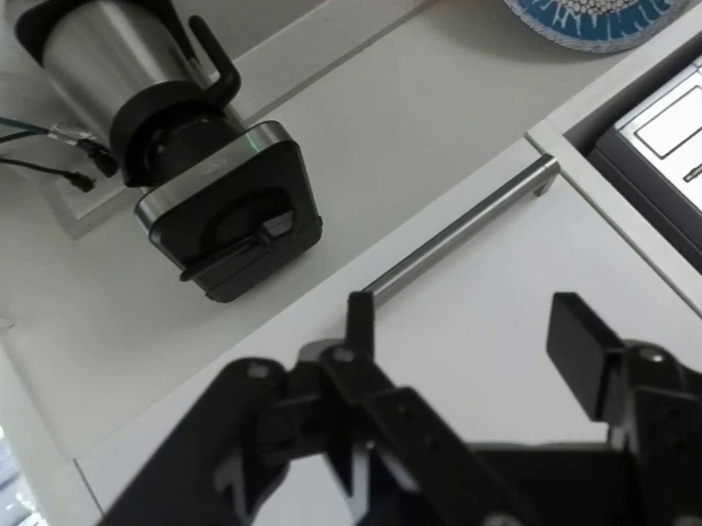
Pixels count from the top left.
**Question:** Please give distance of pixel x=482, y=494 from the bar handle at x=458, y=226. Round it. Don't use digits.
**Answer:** thirty centimetres

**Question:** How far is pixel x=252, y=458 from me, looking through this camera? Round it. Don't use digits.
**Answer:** eleven centimetres

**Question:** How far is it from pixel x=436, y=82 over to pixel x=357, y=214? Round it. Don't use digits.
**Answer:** twenty-five centimetres

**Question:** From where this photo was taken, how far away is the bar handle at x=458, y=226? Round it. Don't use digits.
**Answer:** thirty-six centimetres

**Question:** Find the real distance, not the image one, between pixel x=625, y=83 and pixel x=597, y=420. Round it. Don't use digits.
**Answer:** thirty-five centimetres

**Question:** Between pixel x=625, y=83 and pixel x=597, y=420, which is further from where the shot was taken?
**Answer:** pixel x=625, y=83

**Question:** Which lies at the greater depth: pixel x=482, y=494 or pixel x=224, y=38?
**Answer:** pixel x=224, y=38

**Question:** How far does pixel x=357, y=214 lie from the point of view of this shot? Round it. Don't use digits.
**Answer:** eighty-one centimetres

